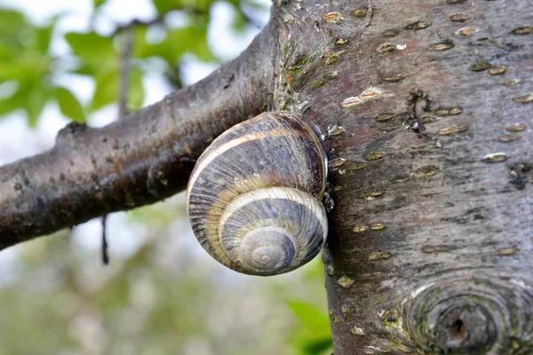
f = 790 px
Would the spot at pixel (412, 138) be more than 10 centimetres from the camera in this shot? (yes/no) yes
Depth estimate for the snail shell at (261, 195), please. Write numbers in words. seventeen centimetres
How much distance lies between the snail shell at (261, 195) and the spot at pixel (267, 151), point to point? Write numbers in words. one centimetre
